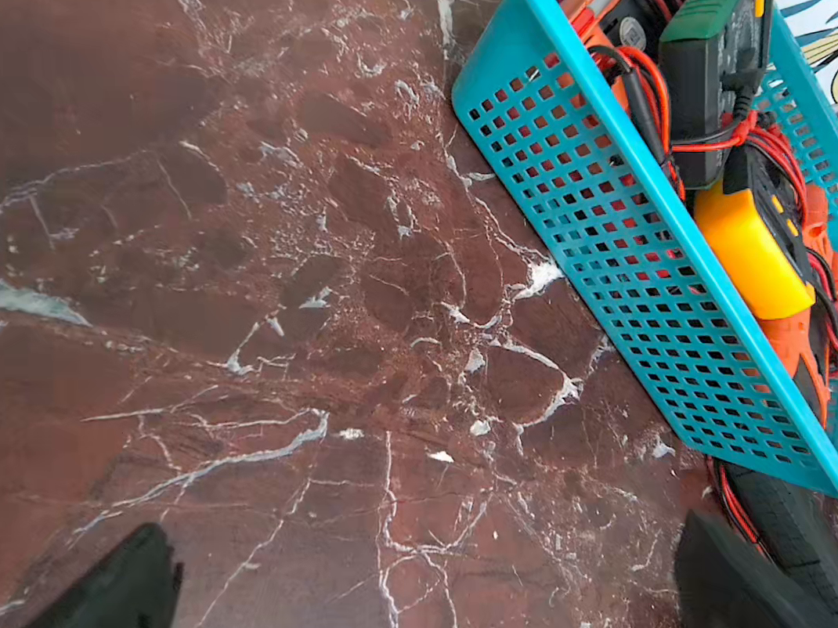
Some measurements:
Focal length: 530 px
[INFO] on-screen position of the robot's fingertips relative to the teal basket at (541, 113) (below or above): Below.
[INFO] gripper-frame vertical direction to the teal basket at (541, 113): Up.
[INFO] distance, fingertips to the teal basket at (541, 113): 208 millimeters.
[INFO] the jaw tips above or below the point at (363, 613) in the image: Above.
